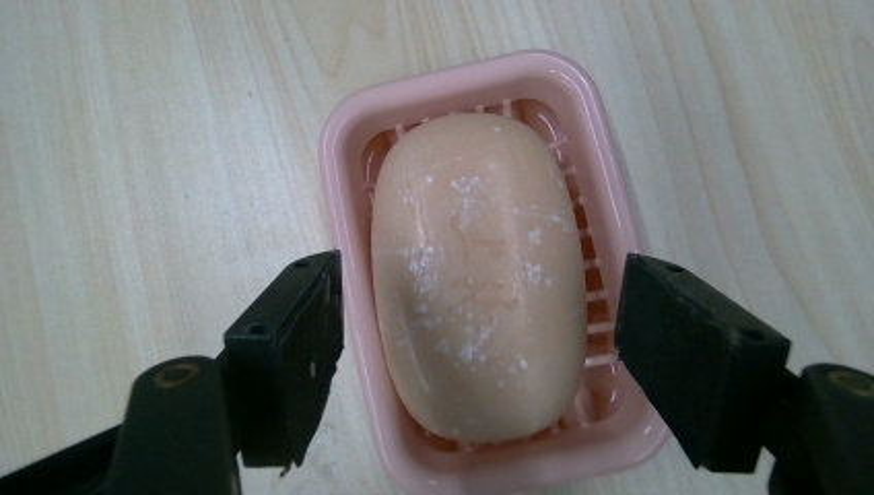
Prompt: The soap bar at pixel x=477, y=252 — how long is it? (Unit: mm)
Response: 89mm

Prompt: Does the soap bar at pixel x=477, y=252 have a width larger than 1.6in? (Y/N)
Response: Y

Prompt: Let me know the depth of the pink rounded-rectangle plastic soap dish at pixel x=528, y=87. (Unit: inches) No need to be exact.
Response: 5in

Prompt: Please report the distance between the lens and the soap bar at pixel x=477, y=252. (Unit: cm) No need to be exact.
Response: 12cm

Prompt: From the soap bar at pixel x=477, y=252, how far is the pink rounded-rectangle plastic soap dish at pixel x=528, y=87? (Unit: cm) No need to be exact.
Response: 5cm

